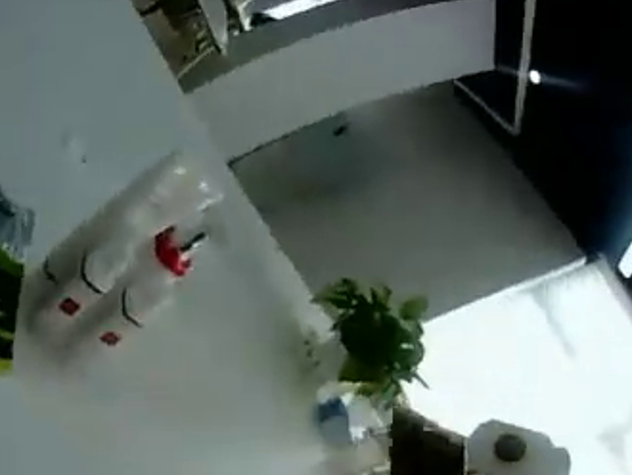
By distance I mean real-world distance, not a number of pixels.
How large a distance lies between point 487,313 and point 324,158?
1867mm

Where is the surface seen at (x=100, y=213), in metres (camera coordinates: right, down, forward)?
(-0.163, -0.029, 0.275)

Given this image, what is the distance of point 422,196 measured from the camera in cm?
300.8

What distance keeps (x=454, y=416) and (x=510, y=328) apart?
69.1 centimetres

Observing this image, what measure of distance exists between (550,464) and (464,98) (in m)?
3.87

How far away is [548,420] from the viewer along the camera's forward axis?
6.403ft

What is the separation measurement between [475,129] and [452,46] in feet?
3.02

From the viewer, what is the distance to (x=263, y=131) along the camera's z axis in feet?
9.39

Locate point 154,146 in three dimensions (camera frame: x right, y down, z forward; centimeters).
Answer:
(-30.0, -17.8, 69.1)

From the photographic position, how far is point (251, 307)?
88.6 centimetres

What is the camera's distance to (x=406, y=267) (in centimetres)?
272.5

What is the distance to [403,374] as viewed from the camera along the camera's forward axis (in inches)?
40.47

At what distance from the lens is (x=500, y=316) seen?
2.40 meters

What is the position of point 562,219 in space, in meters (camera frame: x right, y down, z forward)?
(1.791, -0.221, 2.640)

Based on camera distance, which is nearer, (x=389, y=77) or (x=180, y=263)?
(x=180, y=263)

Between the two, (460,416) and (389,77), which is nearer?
(460,416)

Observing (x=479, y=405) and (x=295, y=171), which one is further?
(x=295, y=171)

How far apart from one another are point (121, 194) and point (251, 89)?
2.55 meters

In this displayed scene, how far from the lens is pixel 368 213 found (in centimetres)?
303.2

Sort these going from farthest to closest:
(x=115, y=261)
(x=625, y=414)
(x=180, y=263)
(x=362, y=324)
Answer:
(x=625, y=414) → (x=362, y=324) → (x=180, y=263) → (x=115, y=261)

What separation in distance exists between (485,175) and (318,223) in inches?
52.87

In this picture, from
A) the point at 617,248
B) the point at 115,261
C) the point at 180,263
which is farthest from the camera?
the point at 617,248

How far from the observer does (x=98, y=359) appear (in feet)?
1.10
